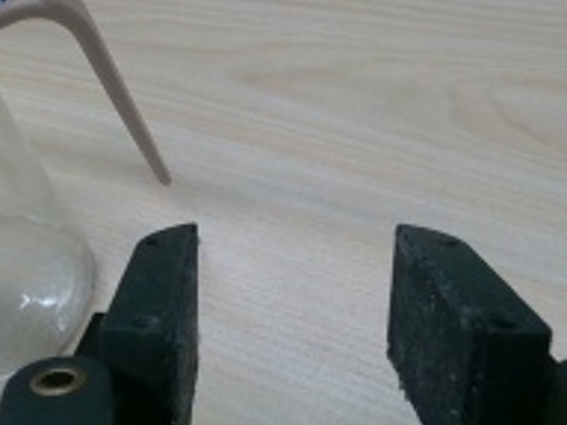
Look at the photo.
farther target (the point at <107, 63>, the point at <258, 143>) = The point at <258, 143>.
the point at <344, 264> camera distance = 7.3 inches.
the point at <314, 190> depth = 8.1 inches.
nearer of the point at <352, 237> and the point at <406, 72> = The point at <352, 237>.
